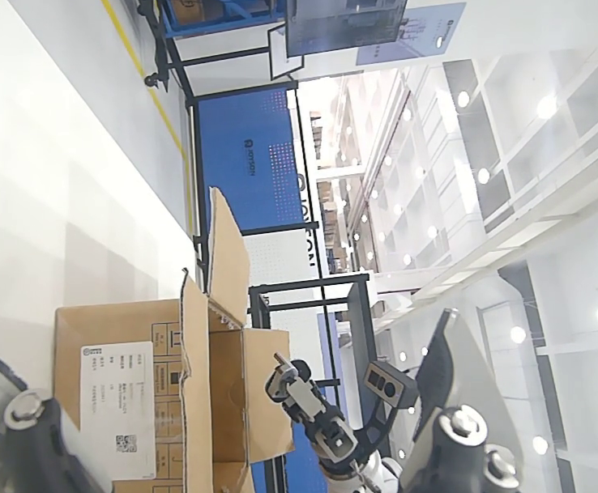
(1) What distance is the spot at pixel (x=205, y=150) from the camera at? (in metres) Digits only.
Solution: 3.77
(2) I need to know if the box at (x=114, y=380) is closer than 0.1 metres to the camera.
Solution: nope
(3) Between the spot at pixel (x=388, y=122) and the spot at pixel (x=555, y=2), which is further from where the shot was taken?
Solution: spot at pixel (x=388, y=122)
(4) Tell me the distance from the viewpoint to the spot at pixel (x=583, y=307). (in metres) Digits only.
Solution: 4.47
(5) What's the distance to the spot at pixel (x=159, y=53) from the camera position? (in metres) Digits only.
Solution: 2.93
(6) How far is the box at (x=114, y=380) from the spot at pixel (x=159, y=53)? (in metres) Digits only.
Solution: 3.15
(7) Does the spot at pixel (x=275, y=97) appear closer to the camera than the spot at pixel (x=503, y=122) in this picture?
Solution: yep
